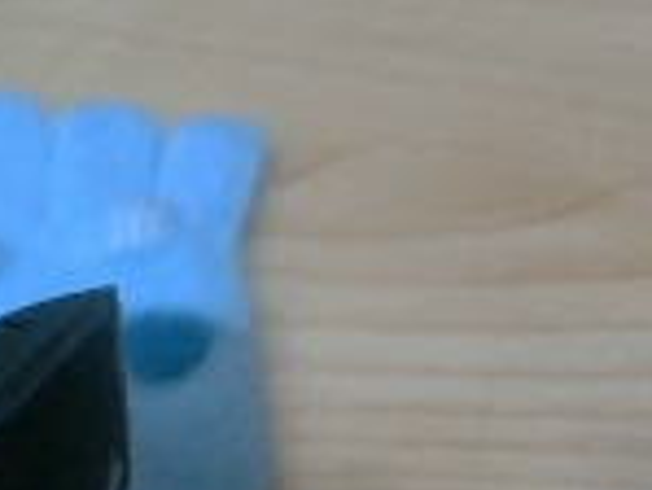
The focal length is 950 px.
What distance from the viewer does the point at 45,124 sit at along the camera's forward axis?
0.596ft

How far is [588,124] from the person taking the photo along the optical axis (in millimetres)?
193

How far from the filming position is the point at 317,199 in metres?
0.18

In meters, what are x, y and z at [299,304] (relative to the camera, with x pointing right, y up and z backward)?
(-0.004, -0.010, -0.159)

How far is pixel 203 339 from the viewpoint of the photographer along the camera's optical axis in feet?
0.45

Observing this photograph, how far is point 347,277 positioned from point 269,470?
0.05 metres

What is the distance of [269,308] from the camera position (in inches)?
6.24

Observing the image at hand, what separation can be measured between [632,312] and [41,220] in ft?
0.33

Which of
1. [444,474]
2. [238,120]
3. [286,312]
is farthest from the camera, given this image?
[238,120]

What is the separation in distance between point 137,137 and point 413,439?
77mm

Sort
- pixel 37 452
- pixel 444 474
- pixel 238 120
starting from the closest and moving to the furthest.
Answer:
pixel 37 452 → pixel 444 474 → pixel 238 120

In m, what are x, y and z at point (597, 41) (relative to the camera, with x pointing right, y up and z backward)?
(0.062, 0.046, -0.215)

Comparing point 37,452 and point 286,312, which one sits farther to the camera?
point 286,312

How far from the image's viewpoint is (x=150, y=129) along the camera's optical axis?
18.1cm

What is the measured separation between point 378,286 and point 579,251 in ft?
0.12

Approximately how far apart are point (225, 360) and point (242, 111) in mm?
75

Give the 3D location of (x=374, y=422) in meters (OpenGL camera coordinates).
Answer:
(0.008, -0.027, -0.142)

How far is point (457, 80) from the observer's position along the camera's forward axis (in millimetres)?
204

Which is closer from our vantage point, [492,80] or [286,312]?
[286,312]

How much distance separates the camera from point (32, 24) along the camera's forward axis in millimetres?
220

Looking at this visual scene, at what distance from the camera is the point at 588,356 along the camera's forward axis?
0.15 metres

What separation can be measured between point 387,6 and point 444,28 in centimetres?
1.6

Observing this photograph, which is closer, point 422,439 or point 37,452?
point 37,452
